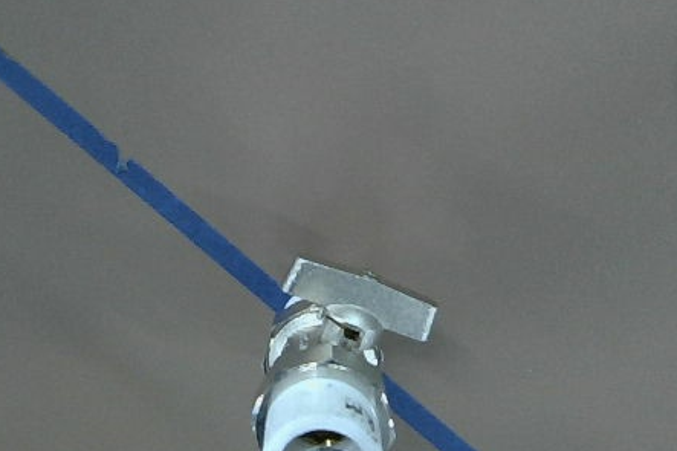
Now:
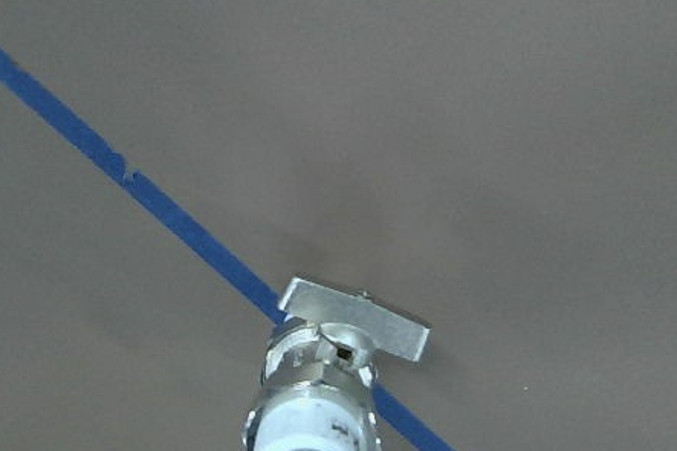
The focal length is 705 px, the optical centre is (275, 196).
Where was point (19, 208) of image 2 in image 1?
[9, 202]
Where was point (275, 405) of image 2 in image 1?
[285, 388]
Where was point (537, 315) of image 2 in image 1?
[539, 295]
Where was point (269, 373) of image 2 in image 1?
[273, 360]
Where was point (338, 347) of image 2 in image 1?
[345, 328]
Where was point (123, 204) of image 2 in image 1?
[117, 194]
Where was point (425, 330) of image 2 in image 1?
[432, 309]
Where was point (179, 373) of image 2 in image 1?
[177, 368]
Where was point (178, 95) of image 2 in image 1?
[171, 81]
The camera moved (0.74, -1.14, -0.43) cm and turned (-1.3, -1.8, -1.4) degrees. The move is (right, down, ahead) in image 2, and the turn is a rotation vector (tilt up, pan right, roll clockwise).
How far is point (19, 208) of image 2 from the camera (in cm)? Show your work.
In image 1: (9, 202)
Lens distortion: small
Corrected for the turn = (9, 202) rotated by (1.3, 1.8, 1.4) degrees = (34, 180)
Parallax in y = 180 - 208 = -28 px
Pixels from centre = 180 - 196 = -16 px
Depth = (focal length * move down - pixels from centre * move ahead) / parallax = (705 * (-1.14) - (-16) * (-0.43)) / (-28) = (-803.7 - 6.88) / (-28) = -810.58 / (-28) = 28.9 cm
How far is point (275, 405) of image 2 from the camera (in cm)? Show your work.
In image 1: (285, 388)
Lens distortion: small
Corrected for the turn = (285, 388) rotated by (1.3, 1.8, 1.4) degrees = (303, 372)
Parallax in y = 372 - 405 = -33 px
Pixels from centre = 372 - 196 = 176 px
Depth = (focal length * move down - pixels from centre * move ahead) / parallax = (705 * (-1.14) - 176 * (-0.43)) / (-33) = (-803.7 - (-75.68)) / (-33) = -728.02 / (-33) = 22.1 cm
